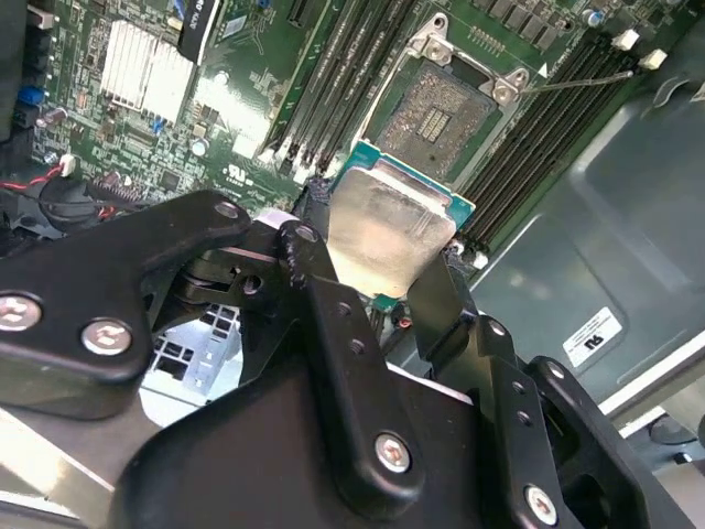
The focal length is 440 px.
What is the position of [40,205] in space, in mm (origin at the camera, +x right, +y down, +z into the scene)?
(-202, -37, 282)

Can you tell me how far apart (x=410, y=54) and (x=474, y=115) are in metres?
0.05

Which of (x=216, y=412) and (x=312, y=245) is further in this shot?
(x=312, y=245)

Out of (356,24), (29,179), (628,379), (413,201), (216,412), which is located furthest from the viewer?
(29,179)

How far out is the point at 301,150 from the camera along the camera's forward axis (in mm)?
269

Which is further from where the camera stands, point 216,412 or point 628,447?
point 628,447

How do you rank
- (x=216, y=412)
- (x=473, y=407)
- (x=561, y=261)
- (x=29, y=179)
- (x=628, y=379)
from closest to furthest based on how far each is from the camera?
(x=216, y=412) → (x=473, y=407) → (x=628, y=379) → (x=561, y=261) → (x=29, y=179)

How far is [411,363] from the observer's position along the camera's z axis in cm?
36.1

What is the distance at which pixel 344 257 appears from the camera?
0.15m

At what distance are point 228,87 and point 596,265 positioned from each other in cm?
22.6

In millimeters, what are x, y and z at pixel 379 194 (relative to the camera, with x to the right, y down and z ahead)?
(9, -21, 137)

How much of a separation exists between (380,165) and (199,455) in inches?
3.99

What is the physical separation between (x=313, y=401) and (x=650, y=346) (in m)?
0.17

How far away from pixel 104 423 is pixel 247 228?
5.5cm

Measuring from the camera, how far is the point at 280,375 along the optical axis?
7.4 cm

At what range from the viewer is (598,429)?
3.82 inches

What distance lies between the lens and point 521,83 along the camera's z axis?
0.808 ft

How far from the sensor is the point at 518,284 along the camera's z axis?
27.8 cm

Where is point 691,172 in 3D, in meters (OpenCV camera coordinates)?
(0.159, -0.042, 0.201)

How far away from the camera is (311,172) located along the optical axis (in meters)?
0.27

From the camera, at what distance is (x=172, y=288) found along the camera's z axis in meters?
0.10

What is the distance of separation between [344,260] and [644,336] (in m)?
0.14

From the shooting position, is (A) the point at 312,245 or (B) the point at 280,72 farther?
(B) the point at 280,72
